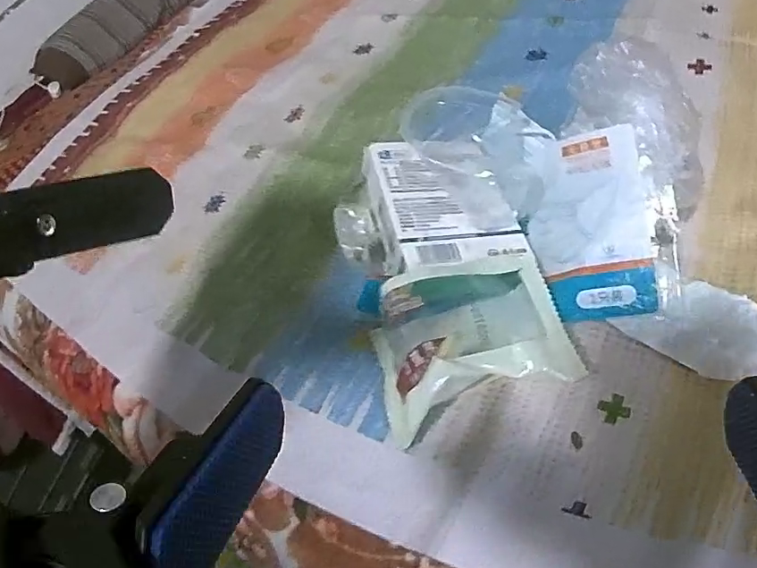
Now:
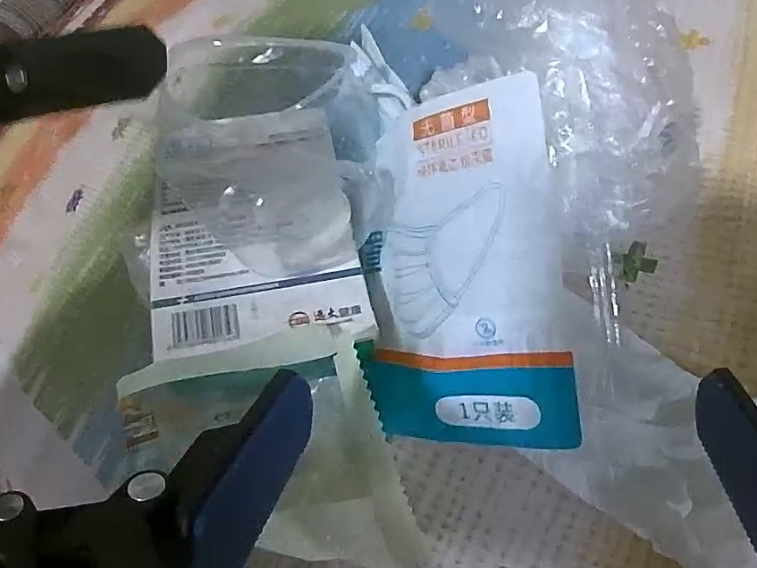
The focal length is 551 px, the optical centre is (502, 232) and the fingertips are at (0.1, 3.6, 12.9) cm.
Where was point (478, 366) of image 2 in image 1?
[604, 270]
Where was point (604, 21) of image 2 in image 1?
[662, 102]
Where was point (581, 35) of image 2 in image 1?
[652, 108]
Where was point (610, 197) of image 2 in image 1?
[663, 189]
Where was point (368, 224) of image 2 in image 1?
[520, 205]
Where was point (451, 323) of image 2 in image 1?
[589, 249]
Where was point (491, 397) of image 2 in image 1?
[609, 288]
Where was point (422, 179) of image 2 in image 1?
[568, 176]
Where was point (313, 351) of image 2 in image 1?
[506, 267]
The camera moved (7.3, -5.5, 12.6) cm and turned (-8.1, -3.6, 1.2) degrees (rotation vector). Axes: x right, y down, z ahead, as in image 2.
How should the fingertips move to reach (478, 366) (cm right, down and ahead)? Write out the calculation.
Match in image 1: (604, 270)
Lens distortion: small
Without the rotation = (604, 270) rotated by (8.1, 3.6, -1.2) degrees = (640, 189)
Disparity in y = 189 - 366 = -177 px
Pixels from centre = 189 - 232 = -43 px
Depth = (focal length · move down - pixels from centre · move ahead) / disparity = (551 · (-5.5) - (-43) · 12.6) / (-177) = (-3030.5 - (-541.8)) / (-177) = -2488.7 / (-177) = 14.1 cm
Right of the camera = (x - centre x) · depth / focal length = (478 - 502) · 14.1 / 551 = -0.6 cm
Down from the camera = (y - centre y) · depth / focal length = (366 - 232) · 14.1 / 551 = 3.4 cm
From the fingertips = (right, down, depth) - fingertips = (-0.6, 3.4, 14.1) - (0.1, 3.6, 12.9) = (-0.7, -0.2, 1.2) cm
Between the fingers? maybe
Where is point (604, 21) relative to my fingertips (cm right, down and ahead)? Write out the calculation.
Match in image 1: (662, 102)
Lens distortion: too large to triangulate
Depth ≈ 13.0 cm
Right of the camera ≈ 2.6 cm
Down from the camera ≈ -5.3 cm
From the fingertips = (right, down, depth) - fingertips = (2.6, -5.3, 13.0) - (0.1, 3.6, 12.9) = (2.5, -8.9, 0.1) cm
Between the fingers? no
